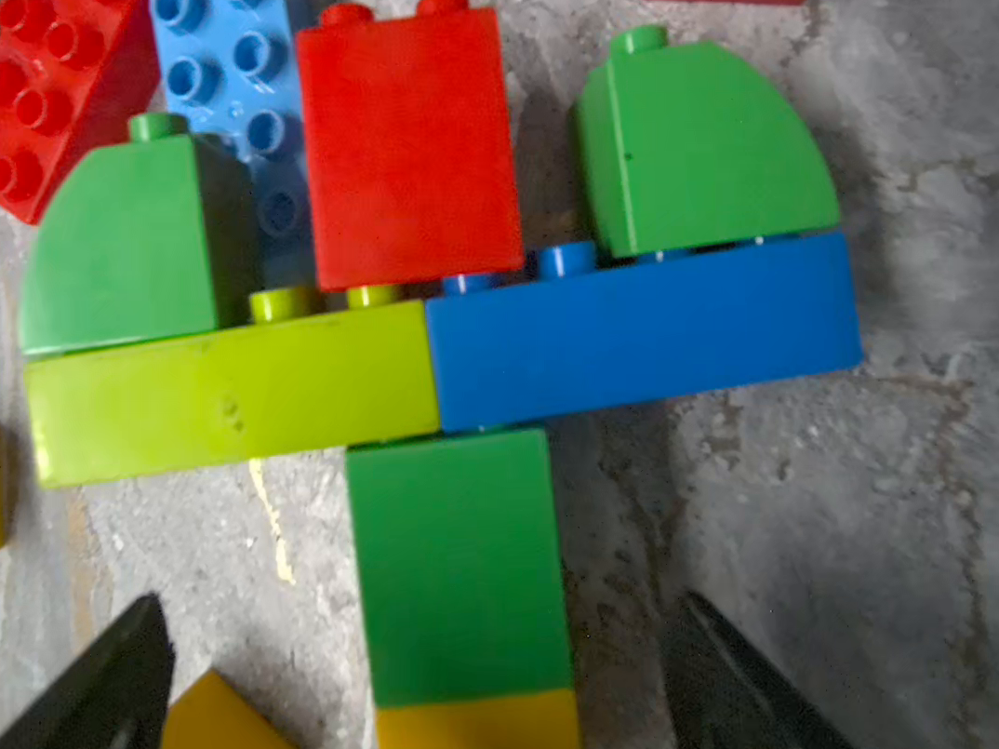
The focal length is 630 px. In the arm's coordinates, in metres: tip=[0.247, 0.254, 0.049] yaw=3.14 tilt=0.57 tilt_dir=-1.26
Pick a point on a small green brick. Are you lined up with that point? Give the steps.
Small green brick: pixel (457, 531)
Where the gripper would land: (428, 627)
Offset right in the picture ≈ 0.005 m
Offset up in the picture ≈ 0.014 m
Picture right, in the arm's axes = (cos(yaw), sin(yaw)) = (cos(3.14), sin(3.14)) = (-1.000, 0.002)
Picture up, in the arm's axes = (-sin(yaw), cos(yaw)) = (-0.002, -1.000)
Move = offset right × picture right + offset up × picture up = 0.005 × (-1.000, 0.002) + 0.014 × (-0.002, -1.000) = (-0.005, -0.014) m
New position = tip + move = (0.247, 0.254) + (-0.005, -0.014) = (0.242, 0.240) m
Length of the move = √((-0.005)² + (-0.014)²) = 0.015 m
Lined up (within 0.02 m)? 0.015 < 0.02, so yes
